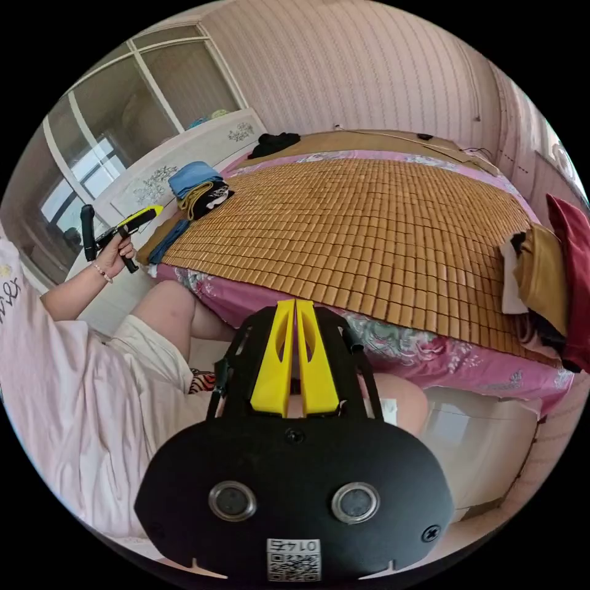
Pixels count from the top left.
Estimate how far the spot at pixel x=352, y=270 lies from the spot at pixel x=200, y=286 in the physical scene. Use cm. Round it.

45

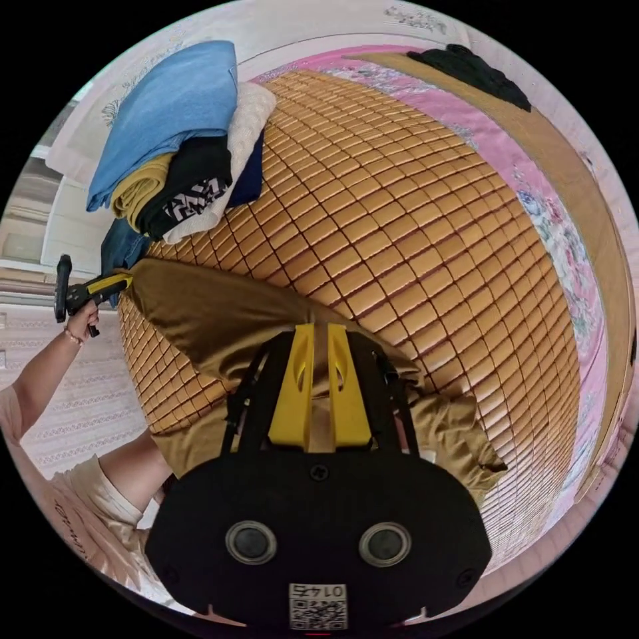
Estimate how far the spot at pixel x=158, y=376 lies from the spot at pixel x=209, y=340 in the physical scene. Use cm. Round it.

18

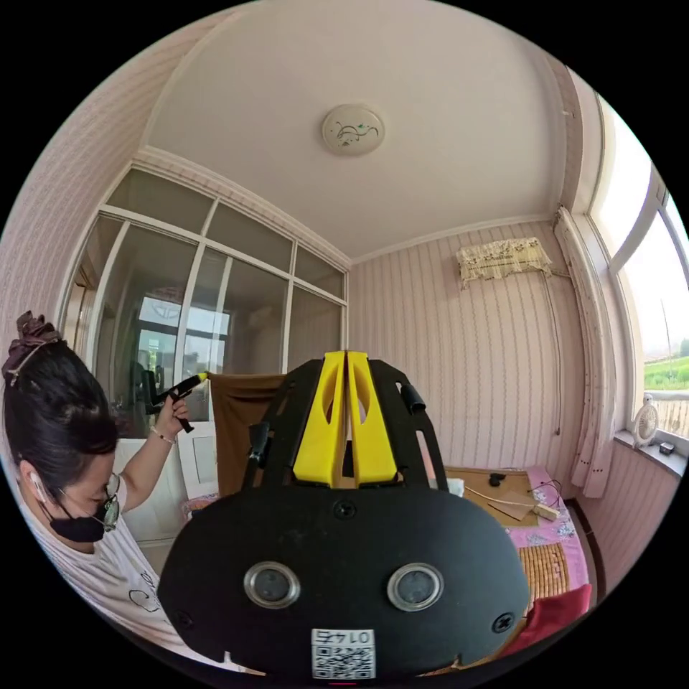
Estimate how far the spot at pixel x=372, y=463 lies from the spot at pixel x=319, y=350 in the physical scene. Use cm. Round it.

211

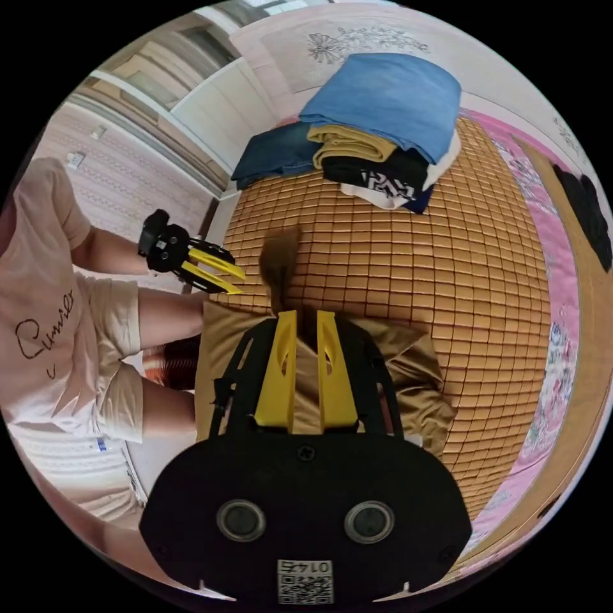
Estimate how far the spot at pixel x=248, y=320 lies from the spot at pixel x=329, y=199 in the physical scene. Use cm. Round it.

32

